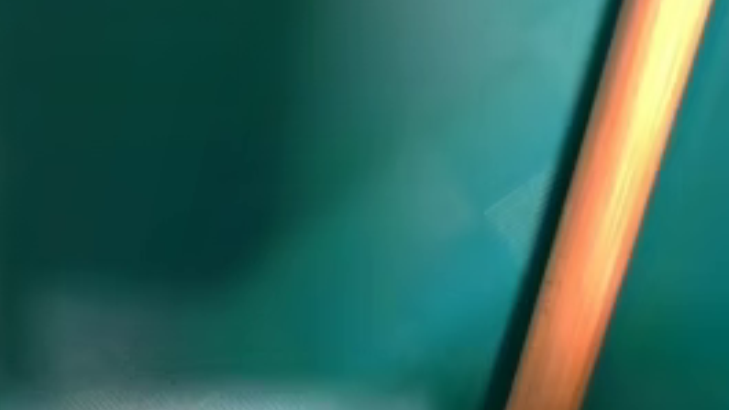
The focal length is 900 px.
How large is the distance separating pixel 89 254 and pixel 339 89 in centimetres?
3.1

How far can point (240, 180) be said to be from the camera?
0.092 meters

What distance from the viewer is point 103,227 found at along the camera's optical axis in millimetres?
91

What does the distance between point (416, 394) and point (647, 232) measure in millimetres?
30

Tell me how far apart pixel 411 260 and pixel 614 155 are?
23 mm

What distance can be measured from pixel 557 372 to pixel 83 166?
53mm

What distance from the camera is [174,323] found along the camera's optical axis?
0.096m

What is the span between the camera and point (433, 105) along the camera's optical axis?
3.67 inches

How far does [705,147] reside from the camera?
9.3 cm

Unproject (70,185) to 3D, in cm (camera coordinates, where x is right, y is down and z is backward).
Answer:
(-3.0, -0.2, -8.9)

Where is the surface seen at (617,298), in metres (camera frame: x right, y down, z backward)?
(0.025, 0.010, -0.096)

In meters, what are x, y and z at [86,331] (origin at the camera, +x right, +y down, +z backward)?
(-0.030, 0.014, -0.094)

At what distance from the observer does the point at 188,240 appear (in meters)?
0.093

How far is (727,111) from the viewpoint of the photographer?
0.092 m

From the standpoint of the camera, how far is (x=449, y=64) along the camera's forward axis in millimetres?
92

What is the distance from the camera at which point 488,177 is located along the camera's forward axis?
0.317 feet

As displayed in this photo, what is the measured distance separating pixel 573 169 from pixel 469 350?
0.023 m

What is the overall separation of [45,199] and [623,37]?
0.060 meters
